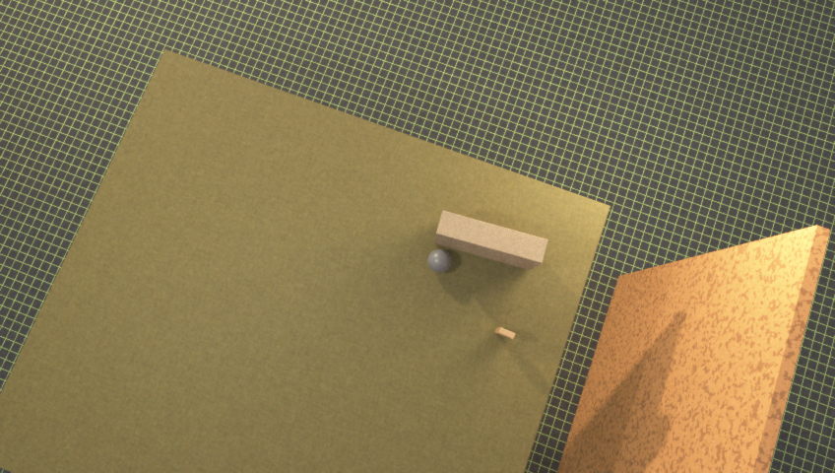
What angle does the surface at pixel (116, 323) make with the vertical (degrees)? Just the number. 90
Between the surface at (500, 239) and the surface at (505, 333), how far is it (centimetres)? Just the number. 16.4
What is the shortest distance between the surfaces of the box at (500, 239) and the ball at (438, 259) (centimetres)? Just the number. 1.1
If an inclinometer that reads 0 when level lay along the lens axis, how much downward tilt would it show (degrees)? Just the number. 81
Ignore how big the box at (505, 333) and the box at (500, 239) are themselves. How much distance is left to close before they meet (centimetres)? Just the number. 11.8
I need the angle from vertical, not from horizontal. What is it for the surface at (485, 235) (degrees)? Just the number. 90
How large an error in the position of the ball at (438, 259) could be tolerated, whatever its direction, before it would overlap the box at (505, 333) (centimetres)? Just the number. 13.7
